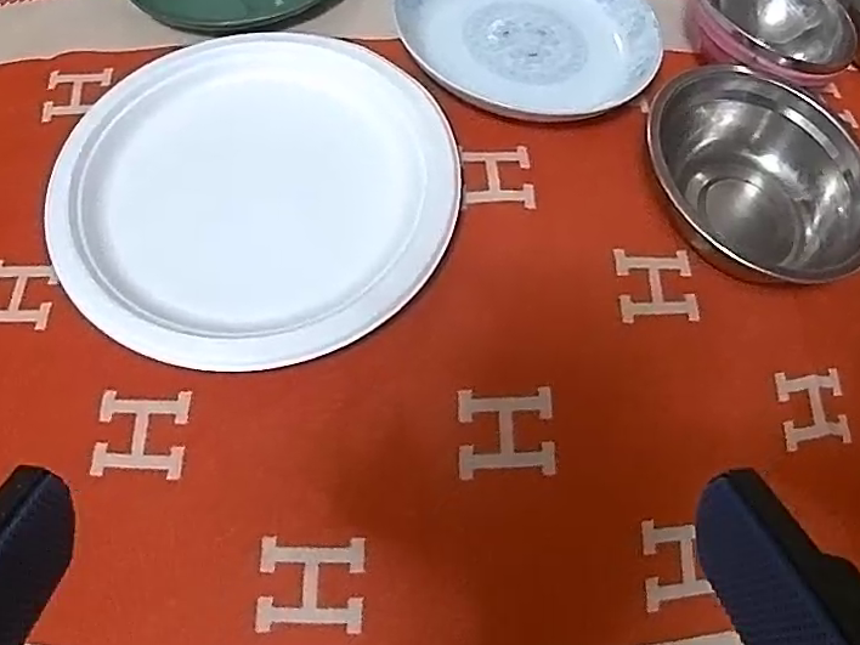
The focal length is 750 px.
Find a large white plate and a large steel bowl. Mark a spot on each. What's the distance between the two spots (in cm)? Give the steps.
Large white plate: at (252, 201), depth ≈ 40.9 cm
Large steel bowl: at (765, 188), depth ≈ 42.1 cm
Offset in the image plane ≈ 31.2 cm
Depth offset = 42.1 - 40.9 = 1.2 cm
Straight-line distance = √(offset in the image plane² + depth offset²) = √(31.2² + 1.2²) = 31.2 cm
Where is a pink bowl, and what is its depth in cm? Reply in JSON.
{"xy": [771, 18], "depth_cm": 45.3}
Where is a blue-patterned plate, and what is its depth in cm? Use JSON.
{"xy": [528, 45], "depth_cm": 47.6}
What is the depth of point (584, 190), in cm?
42.0
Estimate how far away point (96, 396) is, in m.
0.350
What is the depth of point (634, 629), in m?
0.294
